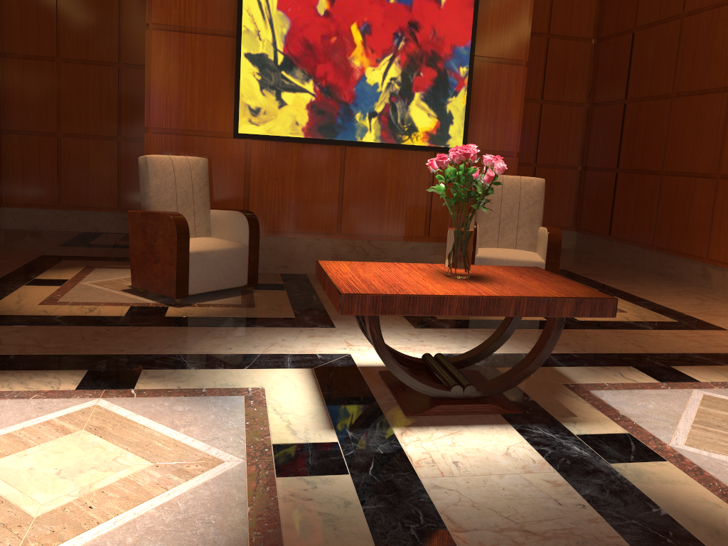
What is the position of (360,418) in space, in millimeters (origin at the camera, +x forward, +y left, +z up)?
(2549, 13, -690)

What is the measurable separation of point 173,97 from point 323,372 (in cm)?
298

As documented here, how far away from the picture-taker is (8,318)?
142 inches

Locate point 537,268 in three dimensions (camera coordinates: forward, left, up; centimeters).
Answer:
(324, -89, -11)

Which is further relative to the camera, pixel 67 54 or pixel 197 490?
pixel 67 54

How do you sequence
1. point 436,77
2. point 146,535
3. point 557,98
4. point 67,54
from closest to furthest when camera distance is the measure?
point 146,535
point 436,77
point 67,54
point 557,98

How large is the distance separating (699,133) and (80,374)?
5875 mm

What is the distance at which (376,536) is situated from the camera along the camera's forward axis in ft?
5.78

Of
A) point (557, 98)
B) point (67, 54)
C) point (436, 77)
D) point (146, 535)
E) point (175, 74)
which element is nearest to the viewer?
point (146, 535)

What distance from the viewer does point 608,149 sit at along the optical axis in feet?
25.0

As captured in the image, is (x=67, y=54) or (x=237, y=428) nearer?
(x=237, y=428)

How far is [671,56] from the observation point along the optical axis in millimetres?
6580

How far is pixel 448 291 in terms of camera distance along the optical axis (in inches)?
99.1

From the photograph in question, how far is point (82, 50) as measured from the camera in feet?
22.4

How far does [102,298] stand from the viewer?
422cm

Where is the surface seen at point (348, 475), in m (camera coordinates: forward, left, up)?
(2.09, 0.05, -0.76)

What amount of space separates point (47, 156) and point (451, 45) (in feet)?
15.0

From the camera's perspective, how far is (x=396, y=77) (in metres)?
5.29

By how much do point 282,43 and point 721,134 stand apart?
4.11 meters

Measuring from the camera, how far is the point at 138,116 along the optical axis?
7.04m

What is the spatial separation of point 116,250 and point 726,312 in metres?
5.40

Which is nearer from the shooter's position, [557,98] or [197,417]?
[197,417]

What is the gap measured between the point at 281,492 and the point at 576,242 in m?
7.16
